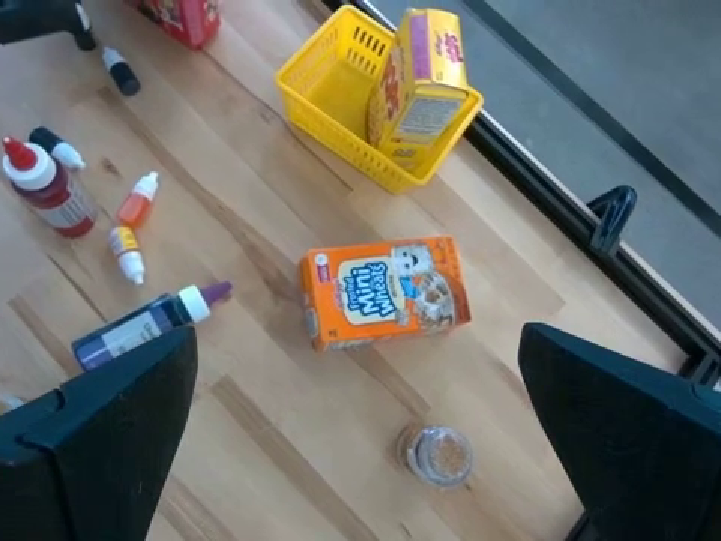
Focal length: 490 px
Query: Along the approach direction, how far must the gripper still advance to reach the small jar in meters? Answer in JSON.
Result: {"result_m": 0.170}
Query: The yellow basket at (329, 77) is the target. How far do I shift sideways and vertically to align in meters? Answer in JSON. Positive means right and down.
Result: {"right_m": -0.007, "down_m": -0.060}
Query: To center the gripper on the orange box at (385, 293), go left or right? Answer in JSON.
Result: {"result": "right"}
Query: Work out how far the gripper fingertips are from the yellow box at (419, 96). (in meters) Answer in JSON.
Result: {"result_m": 0.277}
